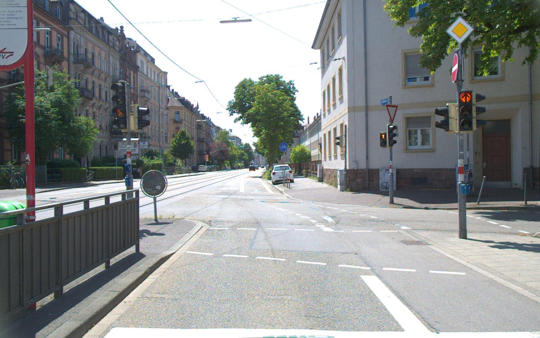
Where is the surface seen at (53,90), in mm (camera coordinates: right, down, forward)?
(-18619, -6036, 38193)

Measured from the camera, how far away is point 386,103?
18.7 meters

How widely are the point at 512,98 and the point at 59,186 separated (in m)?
30.9

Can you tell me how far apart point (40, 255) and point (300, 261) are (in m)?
4.10

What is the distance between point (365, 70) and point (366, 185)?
5.54m

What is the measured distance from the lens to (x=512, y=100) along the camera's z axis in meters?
20.4

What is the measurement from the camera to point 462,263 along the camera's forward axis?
24.1ft

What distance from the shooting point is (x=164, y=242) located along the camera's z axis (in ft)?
29.0

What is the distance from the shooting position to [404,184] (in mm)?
22428

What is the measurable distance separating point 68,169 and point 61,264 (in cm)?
4250

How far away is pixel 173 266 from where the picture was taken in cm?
688

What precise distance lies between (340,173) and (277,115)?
1134 inches

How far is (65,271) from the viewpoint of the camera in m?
4.78

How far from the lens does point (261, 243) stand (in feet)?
29.6

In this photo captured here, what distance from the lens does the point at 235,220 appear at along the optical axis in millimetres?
12414

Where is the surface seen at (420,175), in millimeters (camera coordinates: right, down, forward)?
(7131, 425, 22113)

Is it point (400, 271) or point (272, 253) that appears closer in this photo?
point (400, 271)

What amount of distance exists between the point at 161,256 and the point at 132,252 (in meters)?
0.64

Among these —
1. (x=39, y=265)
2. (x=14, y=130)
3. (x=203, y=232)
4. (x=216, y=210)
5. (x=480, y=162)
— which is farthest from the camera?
(x=14, y=130)

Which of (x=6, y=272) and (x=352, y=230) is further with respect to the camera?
(x=352, y=230)

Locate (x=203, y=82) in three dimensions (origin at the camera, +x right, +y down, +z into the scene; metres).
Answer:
(-3.80, -4.24, 24.18)

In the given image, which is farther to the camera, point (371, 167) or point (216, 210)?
point (371, 167)

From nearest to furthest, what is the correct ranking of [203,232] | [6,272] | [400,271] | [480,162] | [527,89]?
[6,272]
[400,271]
[203,232]
[527,89]
[480,162]
